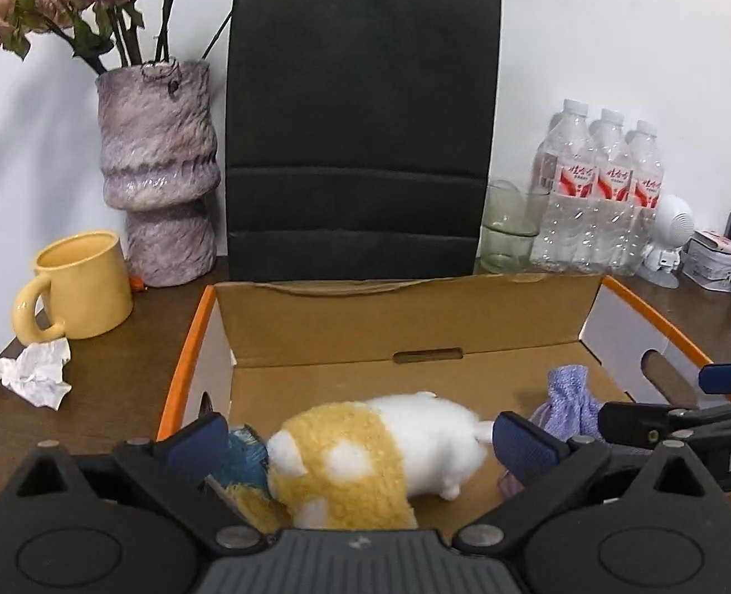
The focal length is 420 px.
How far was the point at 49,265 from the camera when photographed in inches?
12.81

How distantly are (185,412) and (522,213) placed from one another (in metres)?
0.442

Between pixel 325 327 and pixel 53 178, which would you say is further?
pixel 53 178

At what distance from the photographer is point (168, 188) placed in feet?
1.185

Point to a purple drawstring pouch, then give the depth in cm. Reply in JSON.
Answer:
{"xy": [570, 397], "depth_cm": 23.6}

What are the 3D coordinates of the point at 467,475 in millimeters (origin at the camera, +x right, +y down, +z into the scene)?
(54, 93, 200)

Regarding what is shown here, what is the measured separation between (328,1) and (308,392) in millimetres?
338

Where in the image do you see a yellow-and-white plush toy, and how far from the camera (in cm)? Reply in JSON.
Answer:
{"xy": [375, 458], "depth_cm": 17.2}

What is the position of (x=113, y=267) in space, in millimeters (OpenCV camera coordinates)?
(-231, -29, 332)

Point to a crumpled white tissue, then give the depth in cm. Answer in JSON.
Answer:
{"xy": [24, 375], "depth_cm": 24.9}

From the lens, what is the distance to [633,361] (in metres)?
0.287

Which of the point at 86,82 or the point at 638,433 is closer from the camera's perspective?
the point at 638,433

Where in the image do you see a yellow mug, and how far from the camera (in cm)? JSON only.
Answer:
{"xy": [74, 291], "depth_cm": 30.2}

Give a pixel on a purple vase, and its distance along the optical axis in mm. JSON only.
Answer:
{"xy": [157, 174], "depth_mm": 353}

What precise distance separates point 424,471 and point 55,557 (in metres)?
0.173

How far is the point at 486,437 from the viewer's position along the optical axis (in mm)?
202

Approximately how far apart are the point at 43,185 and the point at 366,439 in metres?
0.579

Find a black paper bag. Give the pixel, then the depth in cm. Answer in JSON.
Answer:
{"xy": [364, 130], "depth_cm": 36.2}

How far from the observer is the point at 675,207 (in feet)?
1.527

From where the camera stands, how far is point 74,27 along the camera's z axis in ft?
0.861

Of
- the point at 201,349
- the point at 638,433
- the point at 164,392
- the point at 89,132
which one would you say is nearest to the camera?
the point at 638,433

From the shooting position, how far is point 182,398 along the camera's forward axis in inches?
6.98

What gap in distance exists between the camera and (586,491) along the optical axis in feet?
0.242
